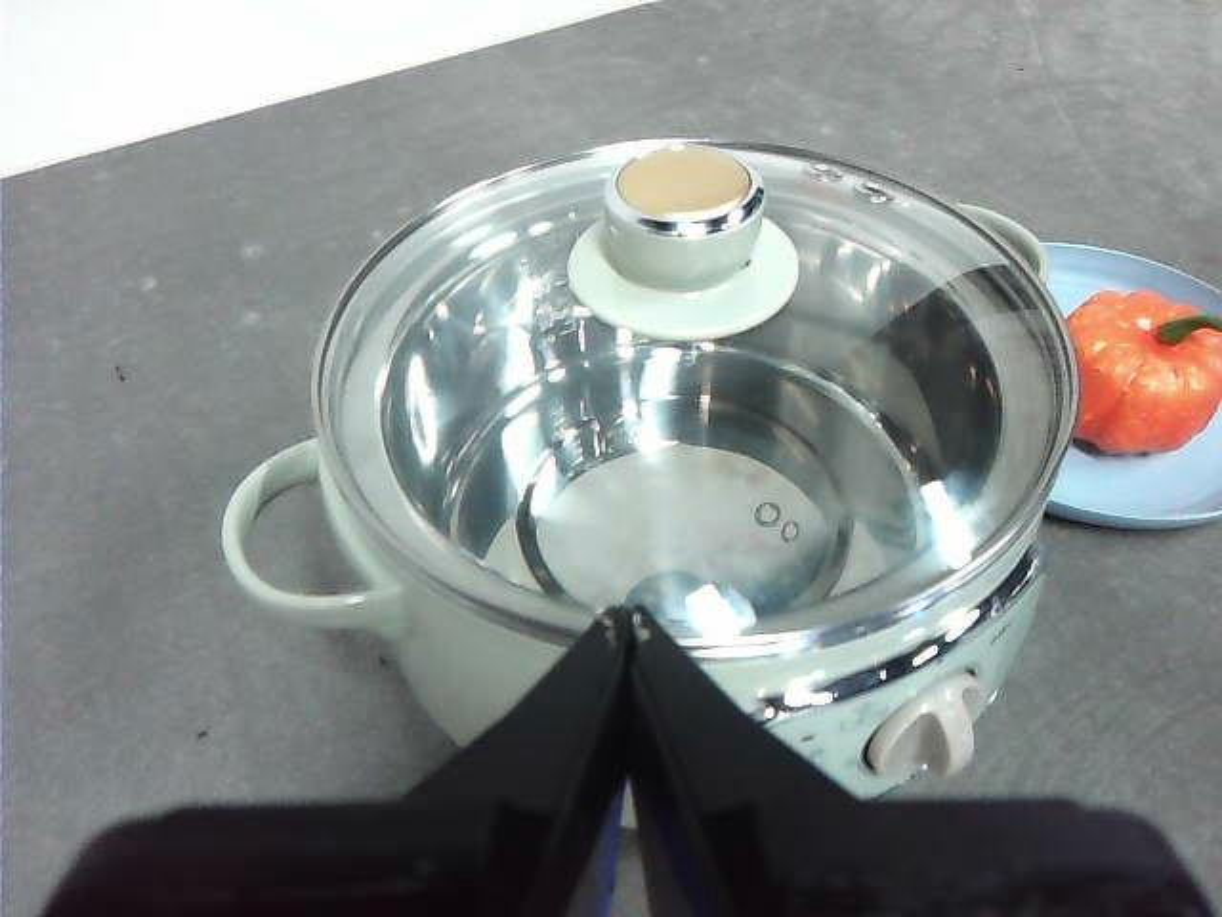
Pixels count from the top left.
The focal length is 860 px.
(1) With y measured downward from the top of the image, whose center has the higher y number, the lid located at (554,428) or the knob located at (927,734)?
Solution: The knob.
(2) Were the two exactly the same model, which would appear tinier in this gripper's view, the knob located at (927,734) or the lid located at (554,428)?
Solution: The lid.
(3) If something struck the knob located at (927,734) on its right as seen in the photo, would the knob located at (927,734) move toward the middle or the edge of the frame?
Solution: The middle.
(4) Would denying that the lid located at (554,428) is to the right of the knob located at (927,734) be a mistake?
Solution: No.
